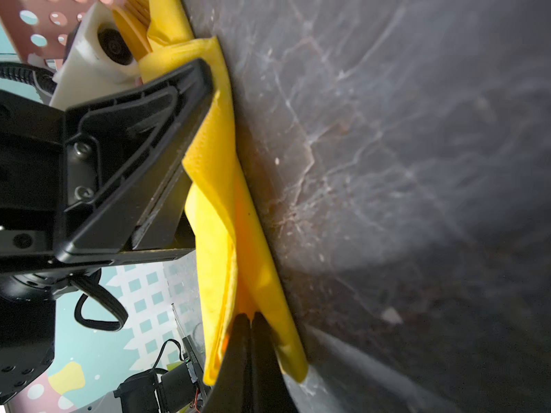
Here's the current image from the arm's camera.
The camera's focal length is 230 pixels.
Which one is more distant from the lens: the surface at (60, 222) or the surface at (12, 392)?
The surface at (12, 392).
What's the depth to the surface at (273, 315)? Use meters.
0.084 metres.
Work out which of the surface at (262, 17) and the surface at (286, 353) is closer to the camera.
The surface at (262, 17).
What is the true 3D distance from the surface at (234, 233) to the surface at (286, 353)? Use meters.
0.044 metres.
